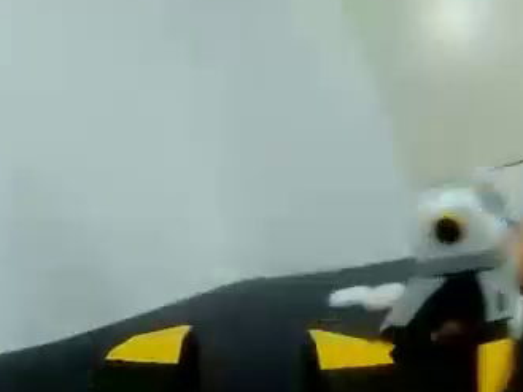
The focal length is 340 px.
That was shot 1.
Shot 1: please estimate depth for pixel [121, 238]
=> 25.3in
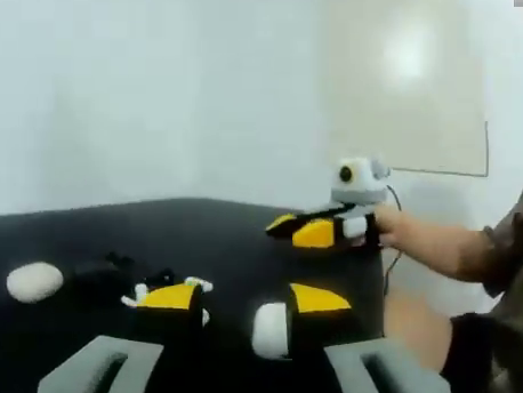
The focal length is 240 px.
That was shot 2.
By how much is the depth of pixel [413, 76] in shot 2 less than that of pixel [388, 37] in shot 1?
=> 4.8in
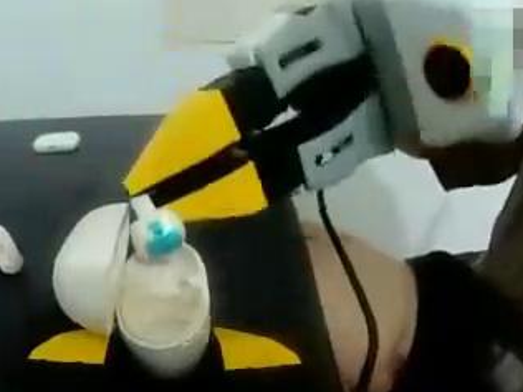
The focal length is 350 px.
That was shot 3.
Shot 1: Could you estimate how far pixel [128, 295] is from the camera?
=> 24.7in
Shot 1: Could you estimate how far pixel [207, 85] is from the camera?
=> 37.2in
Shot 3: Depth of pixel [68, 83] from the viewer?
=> 24.8in
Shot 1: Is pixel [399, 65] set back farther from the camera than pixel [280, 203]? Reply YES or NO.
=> NO
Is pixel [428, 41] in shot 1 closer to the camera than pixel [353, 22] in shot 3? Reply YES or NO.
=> NO
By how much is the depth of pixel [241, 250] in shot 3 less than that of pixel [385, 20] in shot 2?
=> 15.1in
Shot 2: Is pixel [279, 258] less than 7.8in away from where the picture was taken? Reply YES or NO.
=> NO
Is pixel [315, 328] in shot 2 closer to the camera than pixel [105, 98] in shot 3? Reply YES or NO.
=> YES
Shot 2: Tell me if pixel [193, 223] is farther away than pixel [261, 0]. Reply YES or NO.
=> NO
